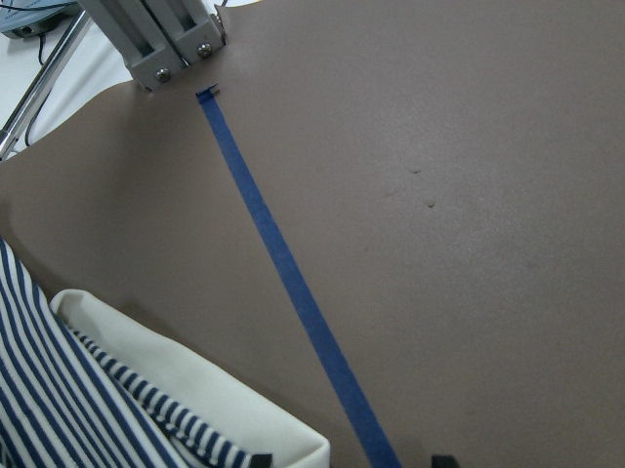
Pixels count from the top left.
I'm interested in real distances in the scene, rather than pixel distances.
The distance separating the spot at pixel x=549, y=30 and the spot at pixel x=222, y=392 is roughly twenty-five centimetres.
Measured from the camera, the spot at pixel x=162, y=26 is twenty-nine centimetres away.
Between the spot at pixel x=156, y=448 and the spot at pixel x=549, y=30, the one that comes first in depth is the spot at pixel x=156, y=448.
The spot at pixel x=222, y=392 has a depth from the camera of nineteen centimetres.
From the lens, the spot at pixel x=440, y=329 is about eighteen centimetres away.
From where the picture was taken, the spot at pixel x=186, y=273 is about twenty-four centimetres away.
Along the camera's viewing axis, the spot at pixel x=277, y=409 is eighteen centimetres out.
